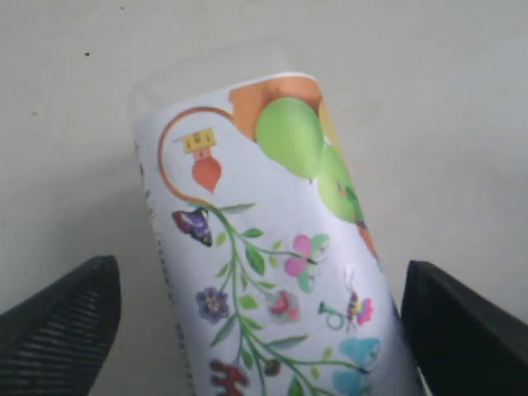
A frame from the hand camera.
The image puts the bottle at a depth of 8.7 centimeters.
